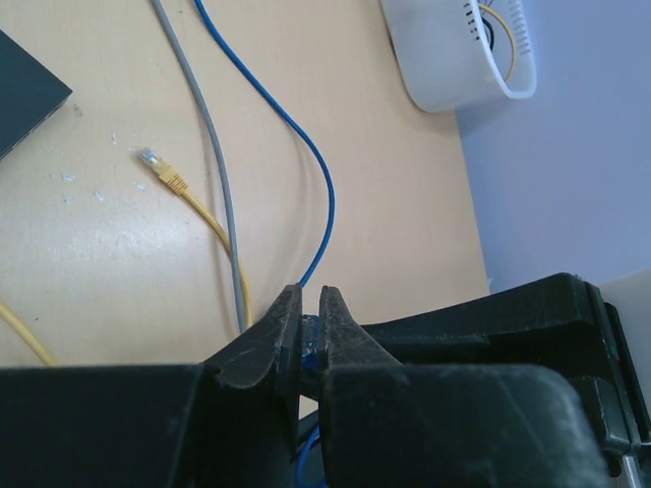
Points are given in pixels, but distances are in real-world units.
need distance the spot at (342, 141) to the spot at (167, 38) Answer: 230 mm
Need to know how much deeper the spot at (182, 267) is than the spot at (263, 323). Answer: 218 mm
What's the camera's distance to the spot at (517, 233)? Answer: 785 mm
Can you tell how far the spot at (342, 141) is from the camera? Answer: 502 mm
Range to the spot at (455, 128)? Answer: 780 mm
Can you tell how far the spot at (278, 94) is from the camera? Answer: 431 mm
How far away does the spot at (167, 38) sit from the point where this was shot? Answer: 340 mm
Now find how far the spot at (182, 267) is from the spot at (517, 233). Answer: 678 mm
